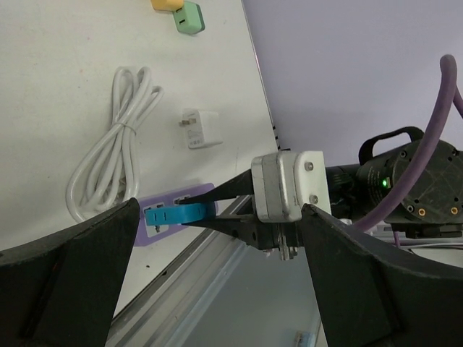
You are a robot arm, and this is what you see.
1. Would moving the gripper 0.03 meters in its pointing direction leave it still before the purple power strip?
Yes
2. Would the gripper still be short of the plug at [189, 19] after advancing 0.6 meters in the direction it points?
No
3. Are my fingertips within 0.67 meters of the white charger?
Yes
